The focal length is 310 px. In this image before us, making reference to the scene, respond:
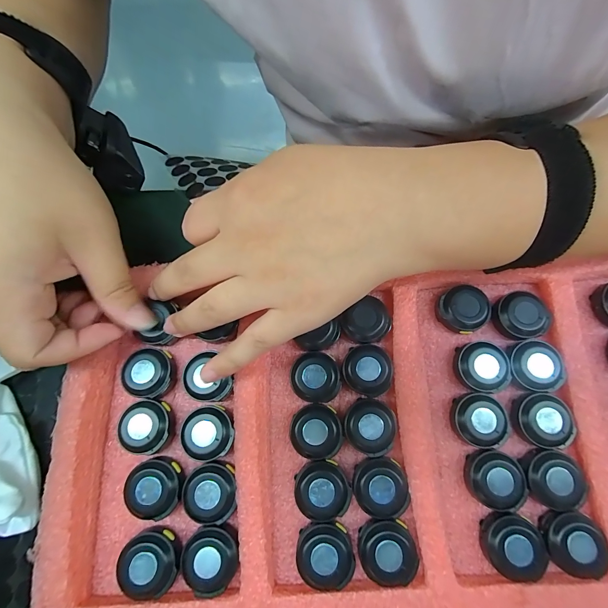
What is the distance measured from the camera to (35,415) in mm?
209

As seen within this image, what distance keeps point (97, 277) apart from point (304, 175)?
12.3 centimetres

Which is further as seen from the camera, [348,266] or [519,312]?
[519,312]

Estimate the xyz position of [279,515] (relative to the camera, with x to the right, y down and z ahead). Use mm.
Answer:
(-13, 120, 170)

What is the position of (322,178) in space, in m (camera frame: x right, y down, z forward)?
(0.009, -0.056, 0.141)

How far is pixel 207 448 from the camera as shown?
0.567 feet

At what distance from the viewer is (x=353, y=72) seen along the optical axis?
0.610 ft

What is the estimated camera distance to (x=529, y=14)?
0.138m

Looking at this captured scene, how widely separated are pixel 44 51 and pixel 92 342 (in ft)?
0.552

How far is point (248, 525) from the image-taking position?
6.31 inches

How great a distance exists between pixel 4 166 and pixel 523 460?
29.6 centimetres

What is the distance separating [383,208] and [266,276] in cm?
6.1

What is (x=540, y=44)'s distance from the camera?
145 millimetres

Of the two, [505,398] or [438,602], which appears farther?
[505,398]

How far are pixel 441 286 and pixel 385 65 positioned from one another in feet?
0.434

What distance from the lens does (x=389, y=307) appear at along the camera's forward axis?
0.622 feet

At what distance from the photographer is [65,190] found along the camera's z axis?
16.0 cm

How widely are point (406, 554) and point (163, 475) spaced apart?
5.36 inches

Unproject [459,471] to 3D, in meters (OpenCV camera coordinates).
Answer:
(0.090, 0.097, 0.170)

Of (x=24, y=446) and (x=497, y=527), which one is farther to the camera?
(x=24, y=446)

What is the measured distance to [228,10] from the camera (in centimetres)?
20.0
